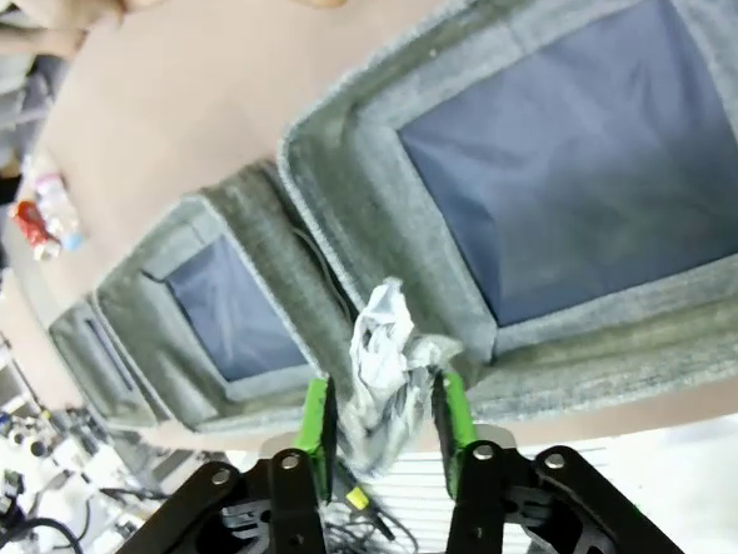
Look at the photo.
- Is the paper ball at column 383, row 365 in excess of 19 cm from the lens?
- no
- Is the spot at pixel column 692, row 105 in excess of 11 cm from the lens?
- yes
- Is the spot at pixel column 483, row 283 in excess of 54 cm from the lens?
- no
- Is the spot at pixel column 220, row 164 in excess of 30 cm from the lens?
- yes
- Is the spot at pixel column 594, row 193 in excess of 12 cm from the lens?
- yes
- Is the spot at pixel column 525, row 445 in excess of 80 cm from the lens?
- no
